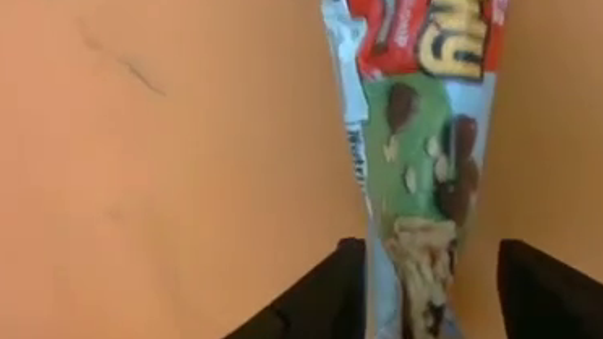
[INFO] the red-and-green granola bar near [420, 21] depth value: 0.076 m
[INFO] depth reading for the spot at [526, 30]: 0.098 m
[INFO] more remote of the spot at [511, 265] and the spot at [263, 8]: the spot at [263, 8]
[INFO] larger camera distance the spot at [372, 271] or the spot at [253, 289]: the spot at [253, 289]
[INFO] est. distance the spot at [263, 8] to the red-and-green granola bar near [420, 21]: 0.052 m
